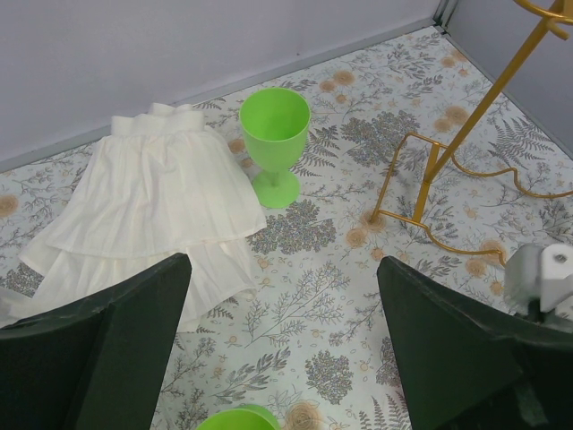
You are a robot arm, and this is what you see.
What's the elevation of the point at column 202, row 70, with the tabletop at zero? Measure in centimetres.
3.5 cm
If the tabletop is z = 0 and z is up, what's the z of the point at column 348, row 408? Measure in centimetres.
0.0 cm
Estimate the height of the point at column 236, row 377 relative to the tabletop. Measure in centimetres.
0.0 cm
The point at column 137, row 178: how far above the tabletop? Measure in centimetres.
4.7 cm
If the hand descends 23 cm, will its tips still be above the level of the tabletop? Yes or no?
Yes
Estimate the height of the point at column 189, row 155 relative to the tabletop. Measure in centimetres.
5.9 cm
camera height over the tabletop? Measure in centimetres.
47.2 cm
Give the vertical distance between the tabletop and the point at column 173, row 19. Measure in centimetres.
14.0 cm
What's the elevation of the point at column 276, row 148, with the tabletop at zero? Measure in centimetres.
15.2 cm
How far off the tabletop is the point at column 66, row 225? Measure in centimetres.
3.0 cm
